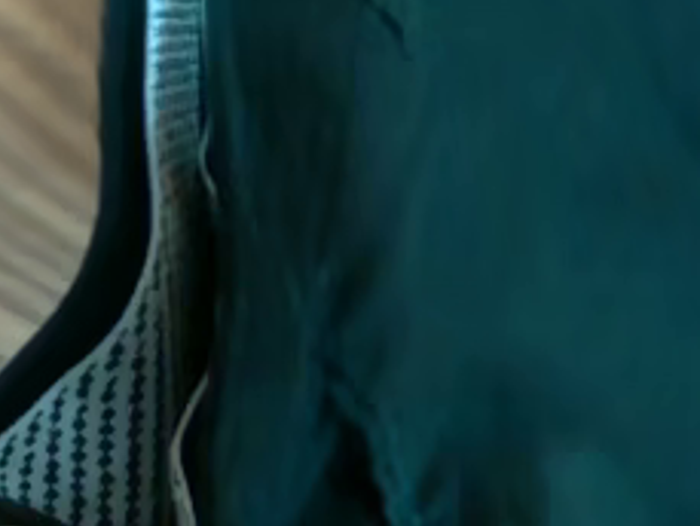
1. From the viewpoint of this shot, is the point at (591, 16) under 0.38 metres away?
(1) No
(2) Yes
(2)
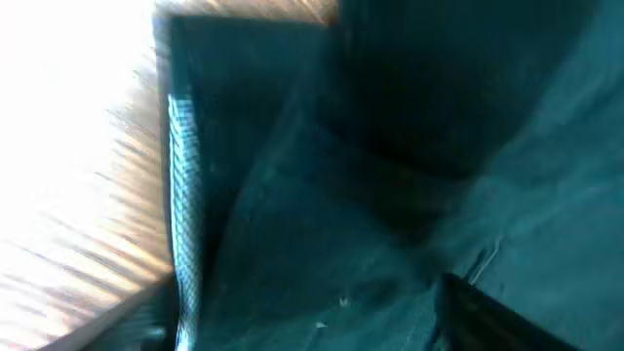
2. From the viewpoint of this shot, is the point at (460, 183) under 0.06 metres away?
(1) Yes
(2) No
(2)
